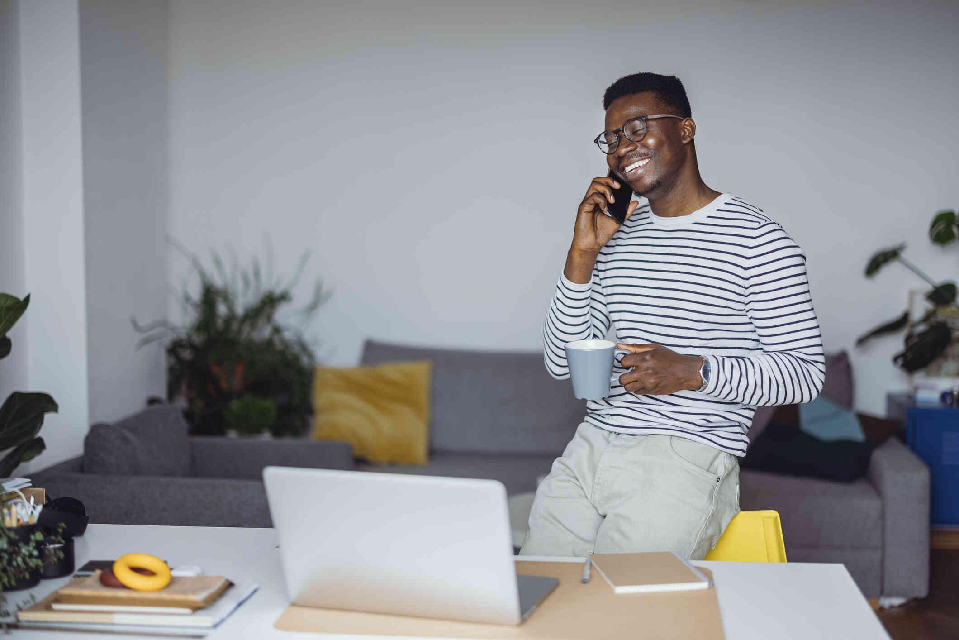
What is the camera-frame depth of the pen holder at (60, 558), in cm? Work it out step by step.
Edge pixels: (57, 538), (57, 578)
True size across the line of sight ≈ 5.4 cm
Apparent size = 578 - 538 = 40 px
Focal length ≈ 840 px
Depth = focal length · true size / apparent size = 840 · 5.4 / 40 = 113.4 cm
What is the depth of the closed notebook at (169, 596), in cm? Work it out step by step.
Edge pixels: (57, 590), (224, 592)
True size across the line of sight ≈ 20.5 cm
Apparent size = √((224 - 57)² + (592 - 590)²) = 167 px
Depth = focal length · true size / apparent size = 840 · 20.5 / 167 = 103.1 cm
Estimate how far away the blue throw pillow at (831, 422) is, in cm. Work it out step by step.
Edge pixels: (799, 424), (860, 424)
True size across the line of sight ≈ 24.6 cm
Apparent size = 860 - 799 = 61 px
Depth = focal length · true size / apparent size = 840 · 24.6 / 61 = 338.8 cm
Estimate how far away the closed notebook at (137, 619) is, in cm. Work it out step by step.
Edge pixels: (18, 622), (251, 596)
True size across the line of sight ≈ 28.0 cm
Apparent size = √((251 - 18)² + (622 - 596)²) = 234 px
Depth = focal length · true size / apparent size = 840 · 28.0 / 234 = 100.5 cm
